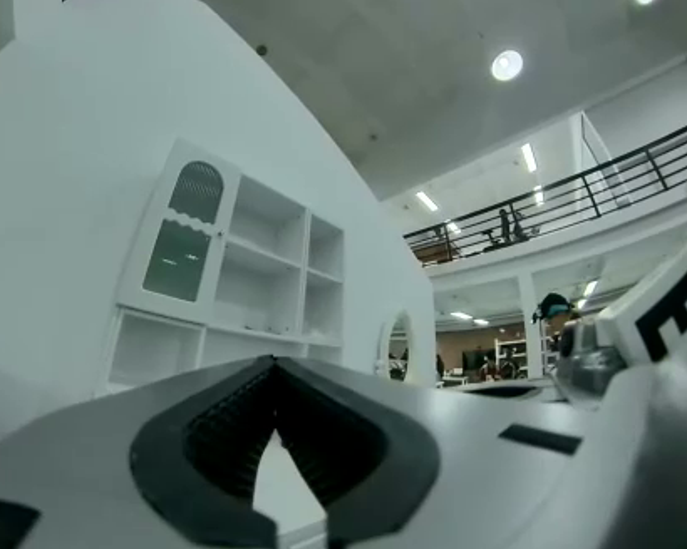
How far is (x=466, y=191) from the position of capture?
5.71m

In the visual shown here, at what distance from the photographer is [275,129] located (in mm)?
1531

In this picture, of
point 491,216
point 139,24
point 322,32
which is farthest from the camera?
point 491,216

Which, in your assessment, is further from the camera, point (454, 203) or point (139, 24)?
point (454, 203)

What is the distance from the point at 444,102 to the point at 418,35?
4.814 ft

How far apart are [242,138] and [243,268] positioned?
0.82 m

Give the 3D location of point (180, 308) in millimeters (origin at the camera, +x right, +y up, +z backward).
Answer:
(-494, -124, -680)

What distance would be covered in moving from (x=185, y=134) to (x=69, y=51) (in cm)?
84.3

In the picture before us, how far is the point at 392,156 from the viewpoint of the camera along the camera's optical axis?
5.56m

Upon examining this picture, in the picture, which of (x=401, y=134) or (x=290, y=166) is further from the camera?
(x=401, y=134)

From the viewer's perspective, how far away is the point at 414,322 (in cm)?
253.4

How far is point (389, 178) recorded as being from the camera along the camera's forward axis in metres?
5.65

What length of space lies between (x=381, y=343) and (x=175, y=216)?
168.5cm

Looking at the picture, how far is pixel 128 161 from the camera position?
75.8cm

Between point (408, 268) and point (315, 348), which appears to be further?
point (408, 268)

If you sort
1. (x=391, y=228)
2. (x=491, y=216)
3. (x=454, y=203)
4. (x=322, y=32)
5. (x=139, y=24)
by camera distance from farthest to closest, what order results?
(x=454, y=203), (x=491, y=216), (x=322, y=32), (x=391, y=228), (x=139, y=24)

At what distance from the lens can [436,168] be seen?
17.016ft

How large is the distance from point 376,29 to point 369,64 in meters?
0.67

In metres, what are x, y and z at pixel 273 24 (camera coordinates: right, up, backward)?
(-0.926, 4.349, -3.006)

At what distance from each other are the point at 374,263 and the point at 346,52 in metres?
4.17

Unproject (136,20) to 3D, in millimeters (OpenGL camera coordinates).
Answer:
(-1199, 1598, -733)

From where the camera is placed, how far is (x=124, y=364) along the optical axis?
0.69 meters

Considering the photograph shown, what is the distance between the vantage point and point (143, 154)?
813 millimetres
